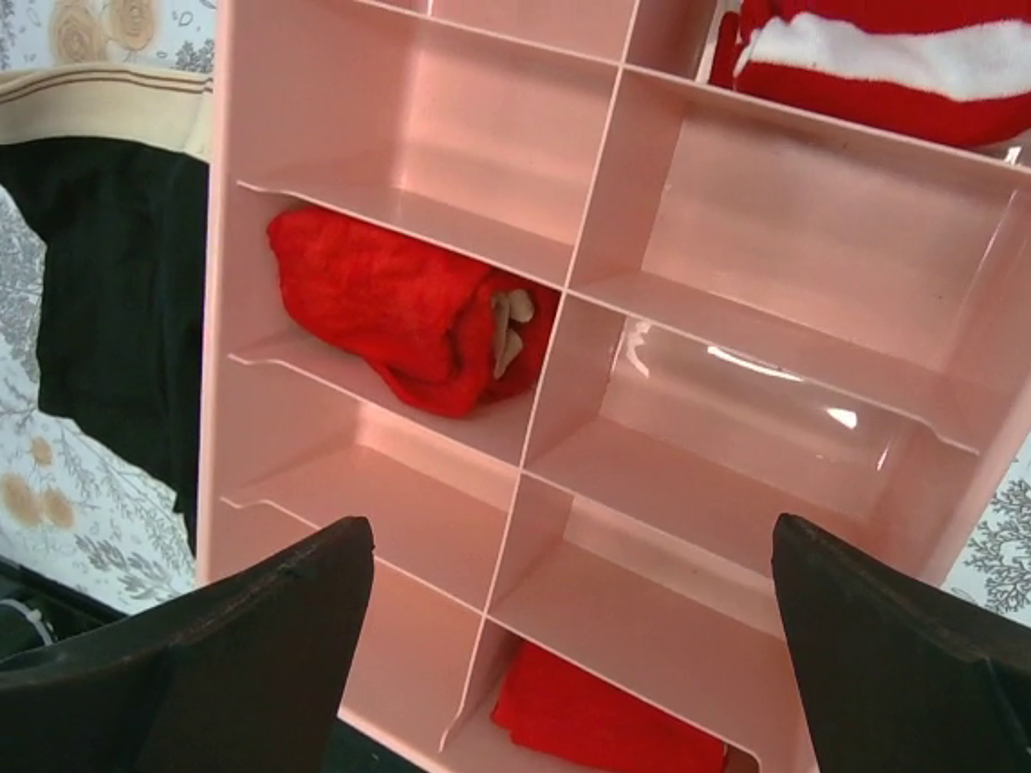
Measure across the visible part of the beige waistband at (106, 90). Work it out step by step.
Actual span ≈ 3.1 cm
Edges: (103, 135), (109, 63)
Span in the image = sqrt((109 - 103)^2 + (135 - 63)^2) = 72 px
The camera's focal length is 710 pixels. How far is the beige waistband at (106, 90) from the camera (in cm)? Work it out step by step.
Depth = focal length * actual span / span in the image = 710 * 3.1 / 72 = 30.6 cm
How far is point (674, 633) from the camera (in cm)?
26.6
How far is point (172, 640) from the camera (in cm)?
8.1
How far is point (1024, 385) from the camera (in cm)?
14.9
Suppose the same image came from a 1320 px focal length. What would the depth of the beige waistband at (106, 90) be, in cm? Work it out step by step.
Depth = focal length * actual span / span in the image = 1320 * 3.1 / 72 = 56.8 cm
